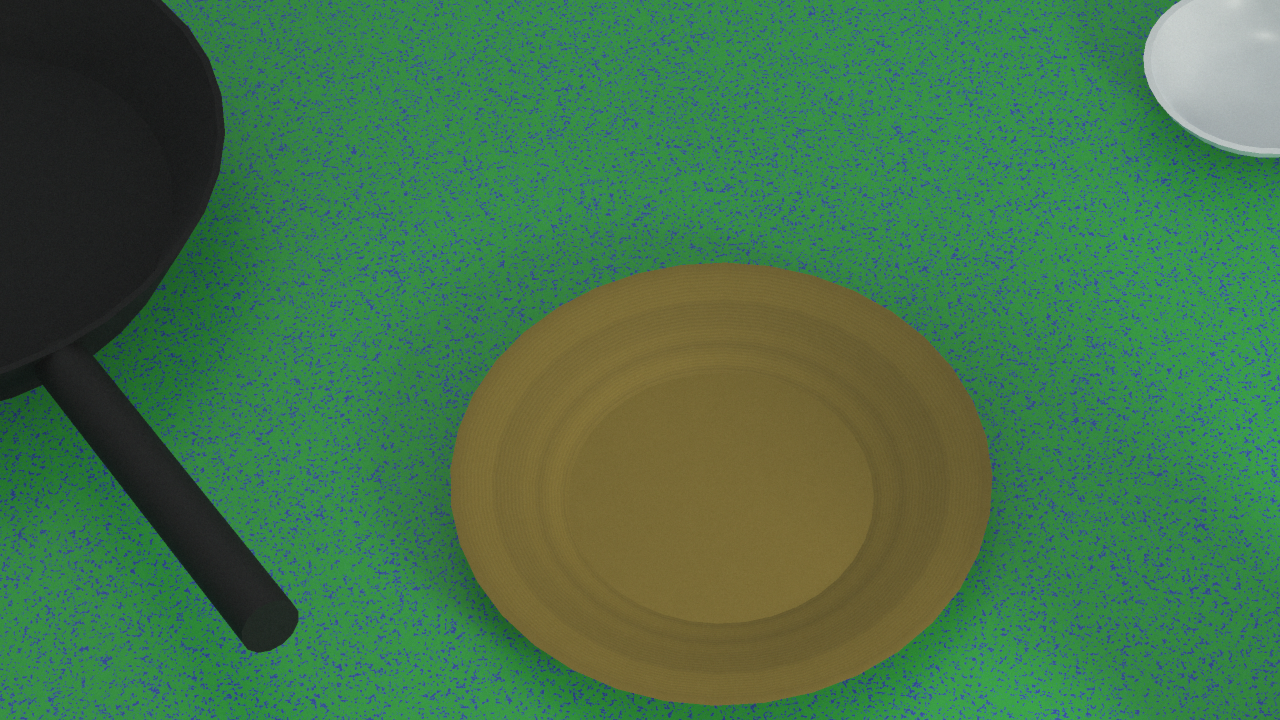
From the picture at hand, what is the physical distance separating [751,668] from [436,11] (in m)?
0.36

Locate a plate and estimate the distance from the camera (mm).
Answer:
(721, 484), 1097 mm

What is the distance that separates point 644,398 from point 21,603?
24.7 centimetres

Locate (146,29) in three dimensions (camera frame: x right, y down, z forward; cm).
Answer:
(-20.5, -13.7, 120.9)

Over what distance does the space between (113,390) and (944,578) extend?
31.3cm

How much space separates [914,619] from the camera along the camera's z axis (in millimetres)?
1042

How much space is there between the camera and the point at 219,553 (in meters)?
1.00

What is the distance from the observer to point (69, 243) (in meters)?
1.18

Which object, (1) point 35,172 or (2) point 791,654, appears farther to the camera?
(1) point 35,172

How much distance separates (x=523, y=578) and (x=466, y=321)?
0.442ft

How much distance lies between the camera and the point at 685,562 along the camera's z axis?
1.08 meters

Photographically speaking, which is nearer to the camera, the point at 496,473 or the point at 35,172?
the point at 496,473

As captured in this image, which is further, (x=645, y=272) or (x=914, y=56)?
(x=914, y=56)

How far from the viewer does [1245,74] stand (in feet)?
4.00

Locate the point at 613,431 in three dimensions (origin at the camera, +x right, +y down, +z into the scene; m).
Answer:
(-0.010, 0.027, 1.114)

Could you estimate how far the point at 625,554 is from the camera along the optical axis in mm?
1079

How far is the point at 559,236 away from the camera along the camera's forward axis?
3.869 ft

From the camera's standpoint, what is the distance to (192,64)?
3.897ft
